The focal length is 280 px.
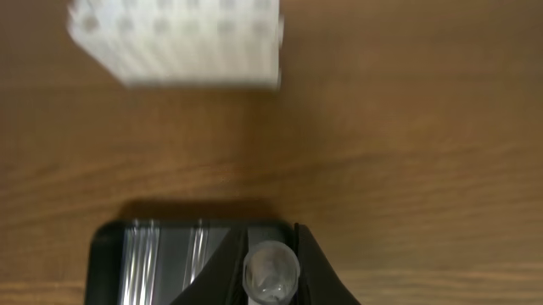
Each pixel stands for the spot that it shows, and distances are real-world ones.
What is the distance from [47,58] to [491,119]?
1.792 ft

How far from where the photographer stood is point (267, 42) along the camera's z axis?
0.24 meters

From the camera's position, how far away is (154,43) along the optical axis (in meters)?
0.25

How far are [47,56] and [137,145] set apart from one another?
0.17 meters

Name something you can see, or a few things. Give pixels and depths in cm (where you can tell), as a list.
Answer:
- test tube (271,264)
- black tray (107,253): 25.9 cm

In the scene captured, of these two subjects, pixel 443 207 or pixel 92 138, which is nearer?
pixel 443 207

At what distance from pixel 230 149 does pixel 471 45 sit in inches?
12.88

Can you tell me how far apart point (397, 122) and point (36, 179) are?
41.6 centimetres

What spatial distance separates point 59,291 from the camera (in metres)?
0.28

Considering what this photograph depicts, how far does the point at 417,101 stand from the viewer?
327 mm

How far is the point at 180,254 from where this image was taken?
28.3 centimetres

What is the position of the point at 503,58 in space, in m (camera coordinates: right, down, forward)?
(0.287, -0.121, 0.340)

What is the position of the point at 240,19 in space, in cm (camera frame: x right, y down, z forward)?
(-2.8, -12.4, 25.0)

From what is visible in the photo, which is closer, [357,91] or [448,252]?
[448,252]

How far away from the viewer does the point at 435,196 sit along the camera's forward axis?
11.80 inches

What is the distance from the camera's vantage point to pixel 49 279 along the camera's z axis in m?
0.28

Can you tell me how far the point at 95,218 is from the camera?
297 mm
